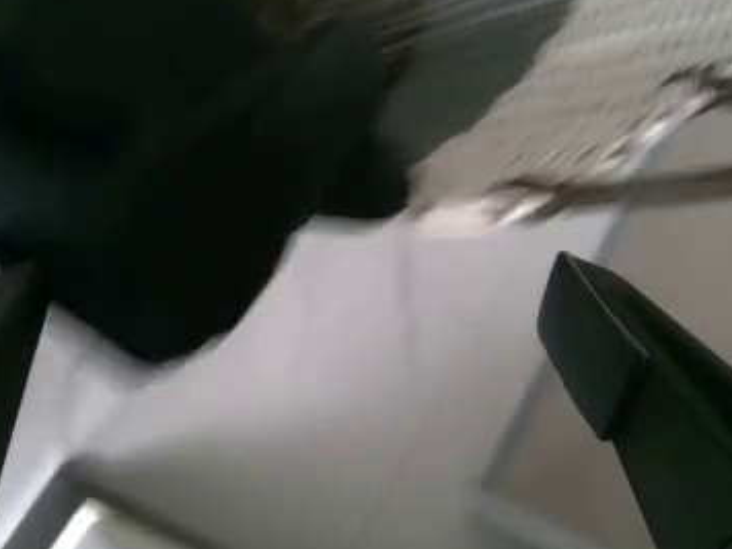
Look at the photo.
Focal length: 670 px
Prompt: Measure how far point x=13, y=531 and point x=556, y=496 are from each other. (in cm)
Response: 68.3 cm.

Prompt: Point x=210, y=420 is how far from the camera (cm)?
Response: 73.4 cm.

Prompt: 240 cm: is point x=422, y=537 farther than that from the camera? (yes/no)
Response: No.

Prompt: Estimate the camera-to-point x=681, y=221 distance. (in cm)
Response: 105.2 cm.

